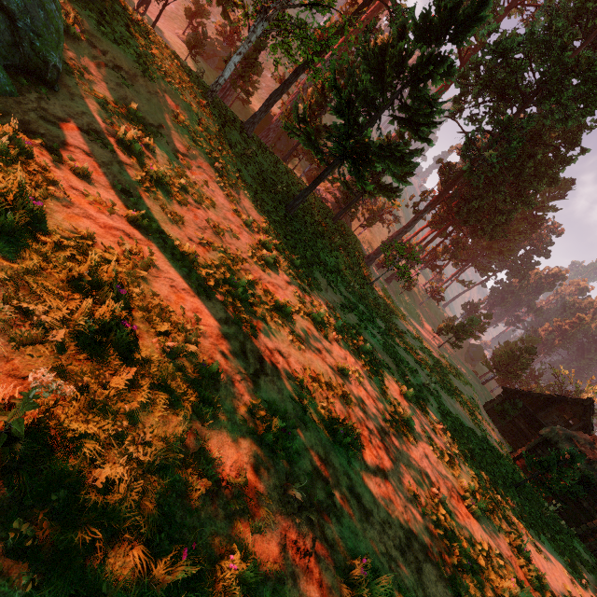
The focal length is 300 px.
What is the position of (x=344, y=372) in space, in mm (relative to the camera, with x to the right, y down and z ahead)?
(1489, 2391, 9625)

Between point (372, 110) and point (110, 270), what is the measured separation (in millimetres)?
17658

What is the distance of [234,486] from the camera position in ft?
11.6

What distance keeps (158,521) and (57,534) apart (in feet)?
2.57

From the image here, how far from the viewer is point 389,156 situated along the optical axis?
17344 mm

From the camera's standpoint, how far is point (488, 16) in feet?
46.9

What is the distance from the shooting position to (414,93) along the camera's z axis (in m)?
16.2

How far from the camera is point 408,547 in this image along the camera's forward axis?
5.87 m

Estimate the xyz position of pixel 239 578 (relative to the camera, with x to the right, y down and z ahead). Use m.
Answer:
(-0.55, 2.59, 2.76)

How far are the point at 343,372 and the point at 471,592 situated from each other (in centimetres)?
554

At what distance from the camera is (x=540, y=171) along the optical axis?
3647cm

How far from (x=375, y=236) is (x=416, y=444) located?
58658 millimetres

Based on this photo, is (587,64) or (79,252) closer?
(79,252)

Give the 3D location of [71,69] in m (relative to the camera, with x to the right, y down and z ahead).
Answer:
(-6.66, -6.71, 8.75)

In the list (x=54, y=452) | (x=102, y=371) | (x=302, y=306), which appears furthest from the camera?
(x=302, y=306)

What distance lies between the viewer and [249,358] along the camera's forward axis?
6113 mm

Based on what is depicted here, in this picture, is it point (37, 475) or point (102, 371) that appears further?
point (102, 371)

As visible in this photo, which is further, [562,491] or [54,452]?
[562,491]

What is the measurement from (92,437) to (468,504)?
36.5 feet

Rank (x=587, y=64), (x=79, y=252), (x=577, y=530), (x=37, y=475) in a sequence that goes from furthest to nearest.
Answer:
(x=587, y=64) > (x=577, y=530) > (x=79, y=252) > (x=37, y=475)

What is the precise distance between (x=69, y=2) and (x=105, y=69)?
89.5 inches

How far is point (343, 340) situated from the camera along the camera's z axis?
486 inches

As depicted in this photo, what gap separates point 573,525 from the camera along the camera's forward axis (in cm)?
1909
